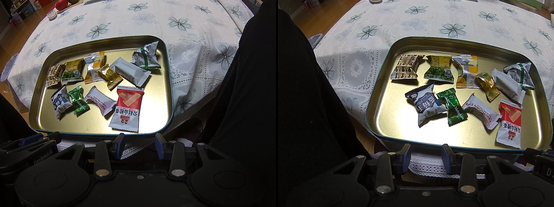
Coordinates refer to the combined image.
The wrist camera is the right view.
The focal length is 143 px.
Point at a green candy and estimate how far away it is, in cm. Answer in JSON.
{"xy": [453, 106], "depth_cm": 21.8}
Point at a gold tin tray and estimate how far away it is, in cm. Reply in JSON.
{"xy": [394, 128], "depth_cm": 22.5}
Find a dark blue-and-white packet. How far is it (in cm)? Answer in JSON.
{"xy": [426, 105], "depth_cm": 21.2}
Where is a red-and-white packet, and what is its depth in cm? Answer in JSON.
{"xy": [510, 123], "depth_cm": 20.2}
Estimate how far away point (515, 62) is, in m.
0.262
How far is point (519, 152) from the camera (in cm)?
17.1
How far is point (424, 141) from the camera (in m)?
0.216
